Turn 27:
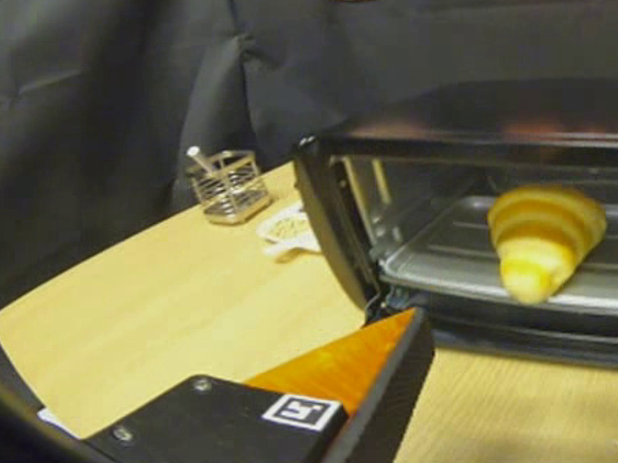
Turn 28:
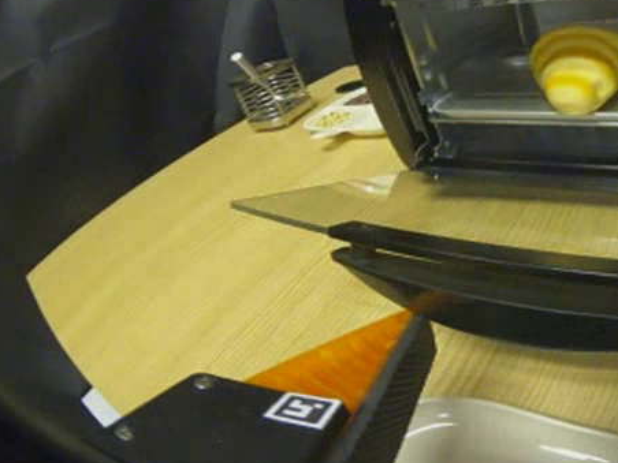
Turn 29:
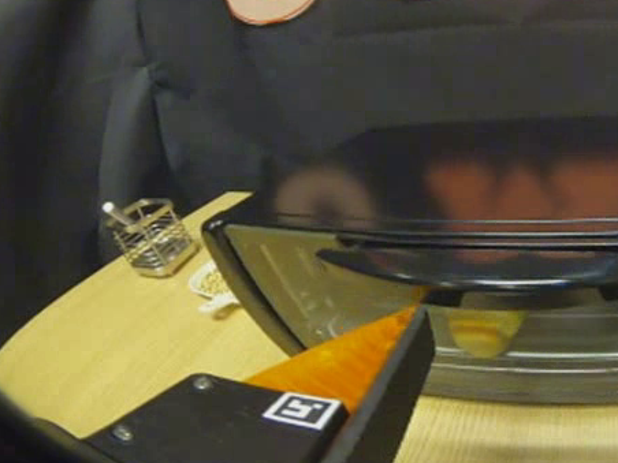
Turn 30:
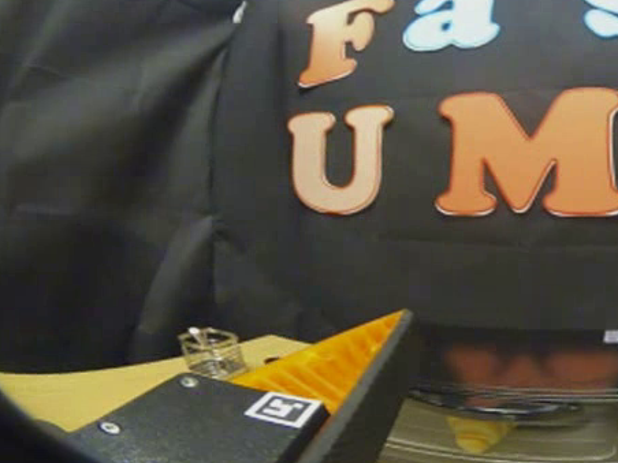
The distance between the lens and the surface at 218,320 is 1.342 meters.
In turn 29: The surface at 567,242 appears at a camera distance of 0.146 meters.
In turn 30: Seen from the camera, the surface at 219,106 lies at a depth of 1.328 meters.
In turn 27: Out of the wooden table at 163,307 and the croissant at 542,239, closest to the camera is the croissant.
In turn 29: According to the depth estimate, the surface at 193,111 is 1.073 meters from the camera.
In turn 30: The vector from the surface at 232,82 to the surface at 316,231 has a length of 0.598 meters.
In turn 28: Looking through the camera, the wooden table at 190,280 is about 0.420 meters away.
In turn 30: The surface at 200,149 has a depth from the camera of 1.302 meters.
